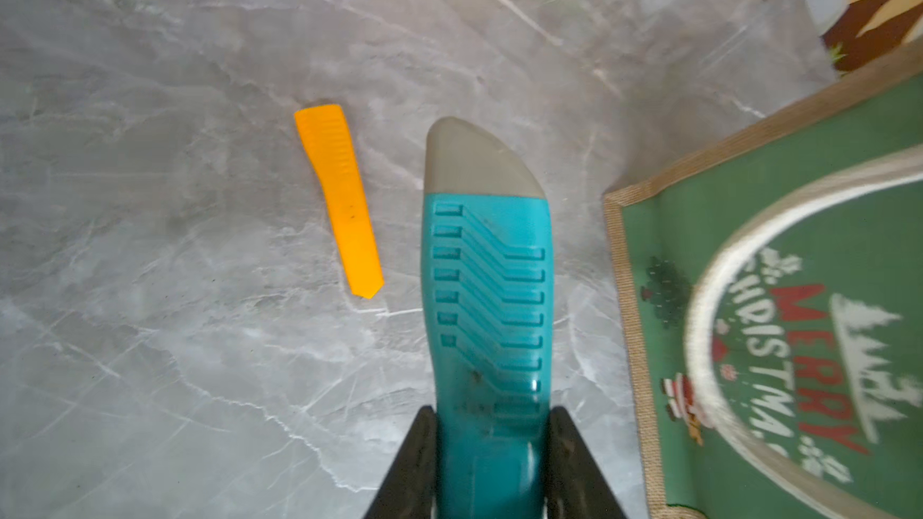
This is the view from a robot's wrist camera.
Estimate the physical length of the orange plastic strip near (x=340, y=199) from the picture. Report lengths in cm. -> 13.7
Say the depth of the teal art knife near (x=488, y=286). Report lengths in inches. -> 3.4
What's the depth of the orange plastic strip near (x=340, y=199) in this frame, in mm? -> 259
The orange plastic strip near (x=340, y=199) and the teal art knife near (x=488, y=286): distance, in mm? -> 207
